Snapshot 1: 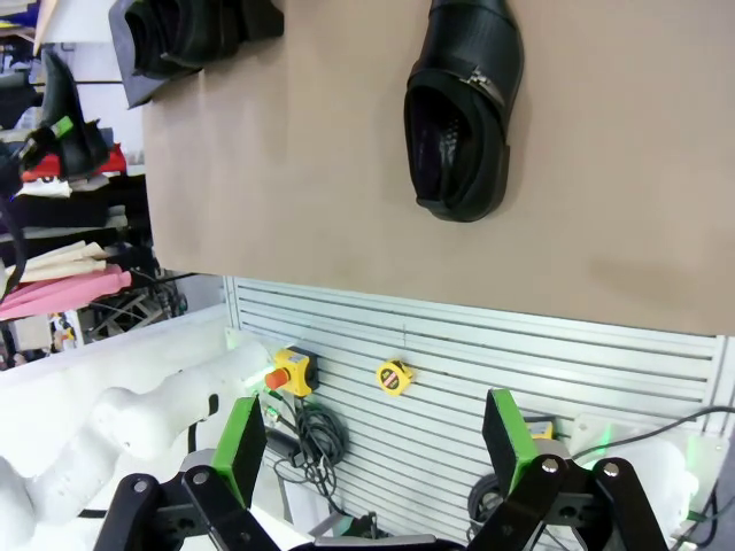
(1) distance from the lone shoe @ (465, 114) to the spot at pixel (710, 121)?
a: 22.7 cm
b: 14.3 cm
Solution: a
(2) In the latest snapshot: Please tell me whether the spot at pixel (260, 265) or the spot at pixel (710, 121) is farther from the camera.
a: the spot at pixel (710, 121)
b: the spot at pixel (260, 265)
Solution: b
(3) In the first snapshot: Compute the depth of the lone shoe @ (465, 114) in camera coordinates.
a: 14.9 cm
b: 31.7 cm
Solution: b
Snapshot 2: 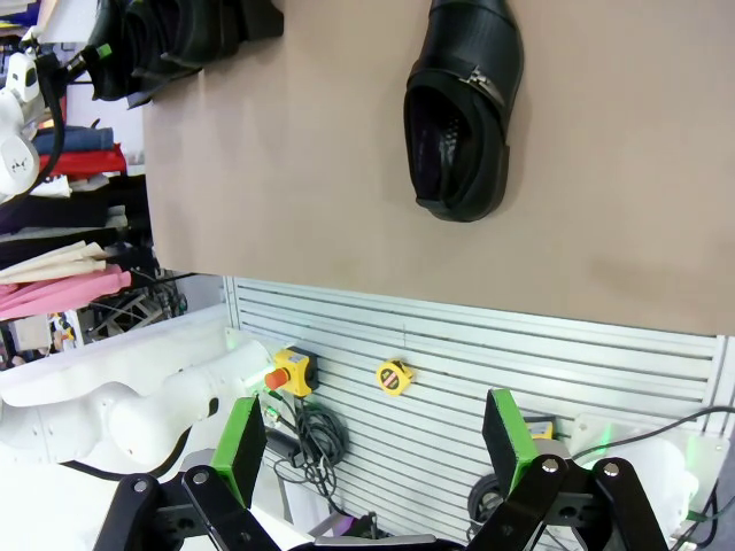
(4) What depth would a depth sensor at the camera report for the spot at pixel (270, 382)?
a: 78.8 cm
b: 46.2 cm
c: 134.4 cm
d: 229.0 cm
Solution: a
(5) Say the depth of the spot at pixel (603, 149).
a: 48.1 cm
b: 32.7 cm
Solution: b
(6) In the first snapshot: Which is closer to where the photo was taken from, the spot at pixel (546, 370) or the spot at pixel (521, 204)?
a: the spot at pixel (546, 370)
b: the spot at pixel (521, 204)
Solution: b
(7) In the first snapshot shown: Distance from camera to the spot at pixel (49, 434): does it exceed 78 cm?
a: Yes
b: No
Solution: a
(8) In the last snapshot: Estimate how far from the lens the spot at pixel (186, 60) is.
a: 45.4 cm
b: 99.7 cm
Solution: a
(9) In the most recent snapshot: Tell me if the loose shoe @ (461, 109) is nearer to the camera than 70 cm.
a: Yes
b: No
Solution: a
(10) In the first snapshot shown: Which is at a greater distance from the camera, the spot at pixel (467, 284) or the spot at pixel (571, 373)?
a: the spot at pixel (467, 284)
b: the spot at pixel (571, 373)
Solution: b
